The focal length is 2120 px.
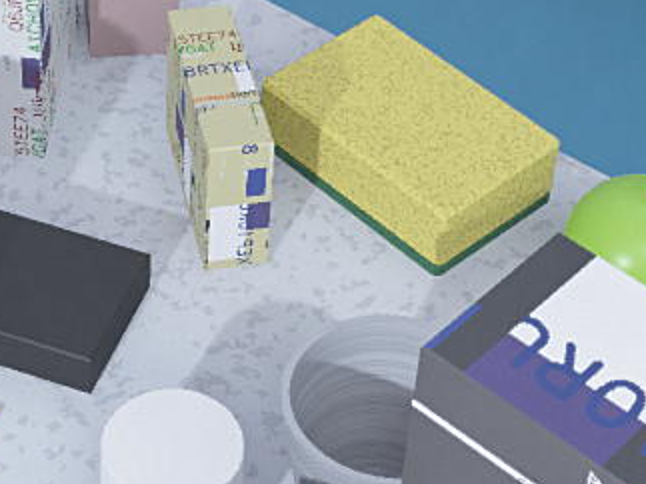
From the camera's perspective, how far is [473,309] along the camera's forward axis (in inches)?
19.15

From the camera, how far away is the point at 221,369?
2.813 feet

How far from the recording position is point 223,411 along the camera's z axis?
78.0 centimetres

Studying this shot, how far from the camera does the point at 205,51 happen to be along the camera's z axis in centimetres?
88.6

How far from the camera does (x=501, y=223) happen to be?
2.994ft

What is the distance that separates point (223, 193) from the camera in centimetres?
86.3
